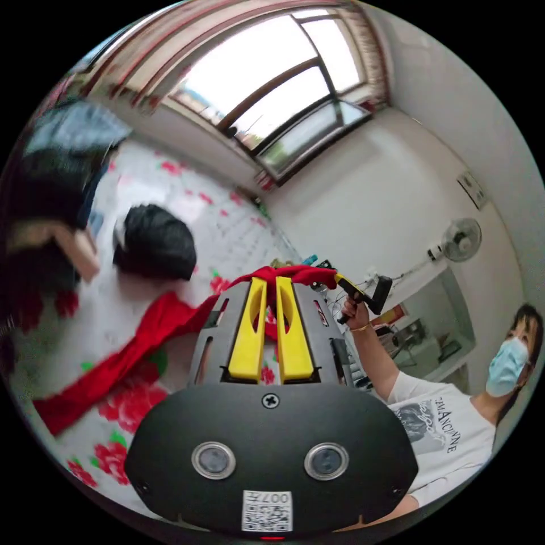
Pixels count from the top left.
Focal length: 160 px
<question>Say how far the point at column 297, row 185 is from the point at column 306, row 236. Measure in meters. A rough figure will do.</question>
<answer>0.85 meters</answer>
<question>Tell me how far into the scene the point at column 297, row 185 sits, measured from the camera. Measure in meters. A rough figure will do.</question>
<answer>2.27 meters</answer>
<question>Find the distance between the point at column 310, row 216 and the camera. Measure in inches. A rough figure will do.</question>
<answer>88 inches</answer>
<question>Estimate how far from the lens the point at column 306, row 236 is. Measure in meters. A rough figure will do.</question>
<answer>2.30 meters</answer>
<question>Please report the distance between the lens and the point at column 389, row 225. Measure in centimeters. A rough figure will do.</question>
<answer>173 centimeters</answer>
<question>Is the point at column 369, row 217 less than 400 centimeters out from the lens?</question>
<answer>yes</answer>
